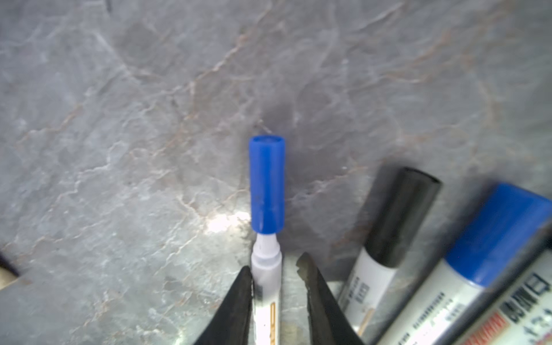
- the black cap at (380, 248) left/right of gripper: Right.
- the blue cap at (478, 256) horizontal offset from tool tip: Right 7.4cm.
